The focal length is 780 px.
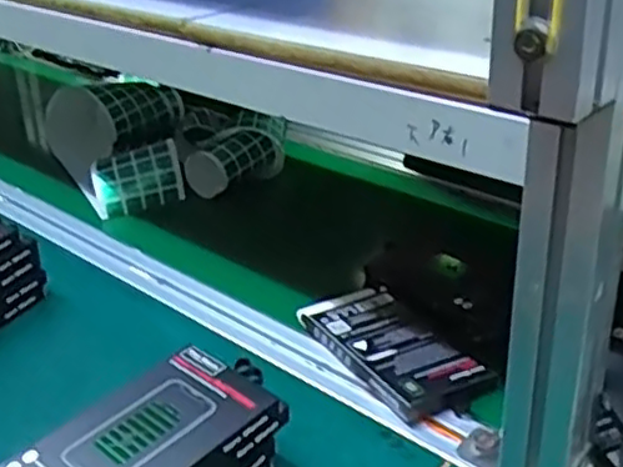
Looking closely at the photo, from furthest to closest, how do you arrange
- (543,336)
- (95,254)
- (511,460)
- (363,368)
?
(95,254) > (363,368) > (511,460) > (543,336)

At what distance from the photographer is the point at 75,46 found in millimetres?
1358

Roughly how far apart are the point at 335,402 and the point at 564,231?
230mm

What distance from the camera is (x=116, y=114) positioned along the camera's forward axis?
3.098ft

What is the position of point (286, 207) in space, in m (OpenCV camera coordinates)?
(-0.026, -0.027, 0.824)

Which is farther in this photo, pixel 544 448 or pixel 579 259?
pixel 544 448

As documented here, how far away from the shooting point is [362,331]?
58.7 centimetres

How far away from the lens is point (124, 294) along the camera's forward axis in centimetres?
71.4

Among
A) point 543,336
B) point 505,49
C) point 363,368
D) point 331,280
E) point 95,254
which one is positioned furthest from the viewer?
point 331,280

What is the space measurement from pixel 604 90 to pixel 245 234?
0.545 m

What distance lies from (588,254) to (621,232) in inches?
1.10

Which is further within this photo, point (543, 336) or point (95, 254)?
point (95, 254)

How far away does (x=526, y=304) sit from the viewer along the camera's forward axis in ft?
1.323

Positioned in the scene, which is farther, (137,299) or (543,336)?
(137,299)

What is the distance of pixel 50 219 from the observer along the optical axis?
2.410ft

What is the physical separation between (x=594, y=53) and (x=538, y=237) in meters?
0.112

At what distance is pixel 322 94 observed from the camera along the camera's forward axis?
1420mm

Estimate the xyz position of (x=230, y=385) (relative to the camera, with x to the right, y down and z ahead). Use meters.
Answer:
(-0.047, 0.087, 0.454)

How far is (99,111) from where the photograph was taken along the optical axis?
962 millimetres

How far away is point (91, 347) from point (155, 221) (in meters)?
0.160

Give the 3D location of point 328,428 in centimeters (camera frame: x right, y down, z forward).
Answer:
(1.2, 12.8, 51.8)

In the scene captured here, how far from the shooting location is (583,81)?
11.84 inches

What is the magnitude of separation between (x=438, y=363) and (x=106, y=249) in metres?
0.330
